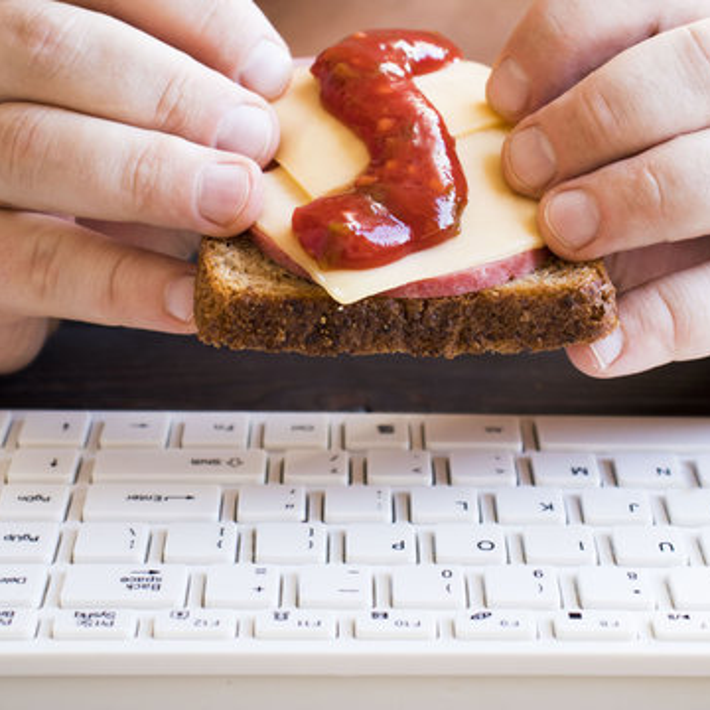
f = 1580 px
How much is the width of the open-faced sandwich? I'd estimate 0.084 m.
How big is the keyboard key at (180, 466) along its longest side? It measures roughly 0.042 m.
